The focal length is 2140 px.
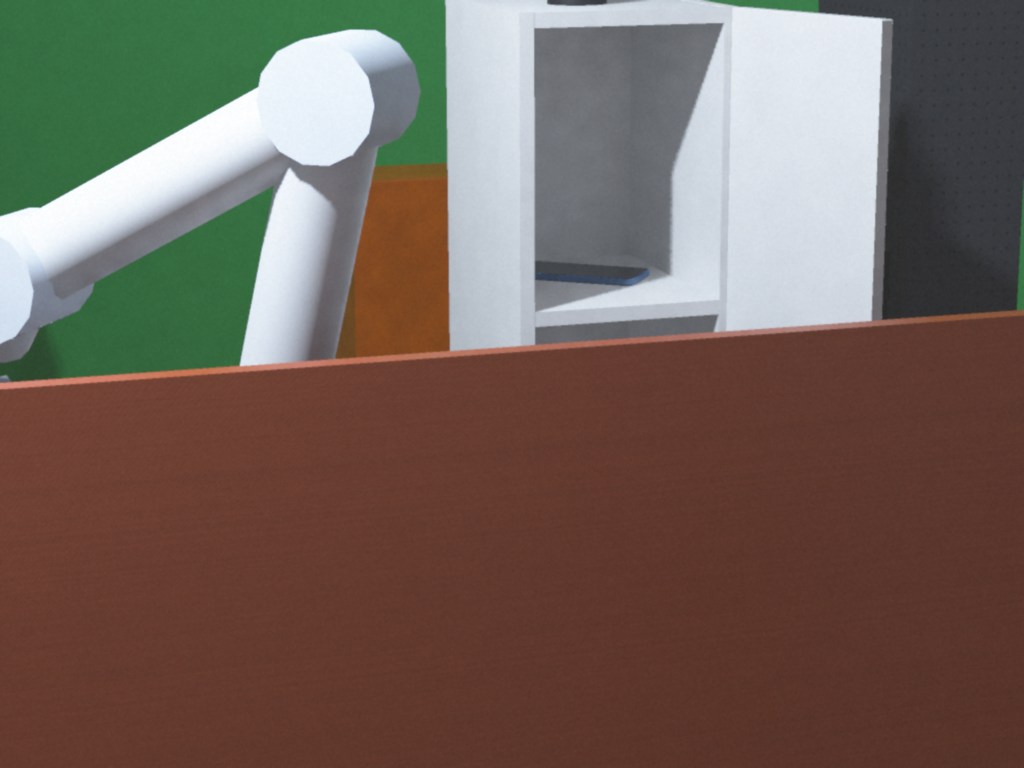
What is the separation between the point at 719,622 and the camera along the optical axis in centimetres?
185.8

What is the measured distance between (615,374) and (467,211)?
66.2 centimetres

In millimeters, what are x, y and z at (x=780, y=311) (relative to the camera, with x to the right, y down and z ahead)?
(279, -75, 2222)

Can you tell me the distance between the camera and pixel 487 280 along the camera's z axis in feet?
7.674

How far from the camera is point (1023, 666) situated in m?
1.959

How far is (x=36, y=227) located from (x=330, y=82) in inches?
11.96

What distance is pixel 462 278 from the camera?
2438 mm

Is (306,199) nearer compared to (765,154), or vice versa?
(306,199)

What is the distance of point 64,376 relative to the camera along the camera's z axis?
5466 millimetres

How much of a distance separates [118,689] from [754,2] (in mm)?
3315

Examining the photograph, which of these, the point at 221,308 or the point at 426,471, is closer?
the point at 426,471

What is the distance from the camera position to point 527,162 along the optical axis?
7.194 feet

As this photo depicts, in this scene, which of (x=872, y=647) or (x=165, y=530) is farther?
(x=872, y=647)

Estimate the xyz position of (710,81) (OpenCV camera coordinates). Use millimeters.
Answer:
(211, -321, 2269)

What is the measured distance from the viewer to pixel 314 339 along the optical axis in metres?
1.865

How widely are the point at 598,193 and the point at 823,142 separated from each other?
0.445 metres

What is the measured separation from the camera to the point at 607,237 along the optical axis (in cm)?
254.1
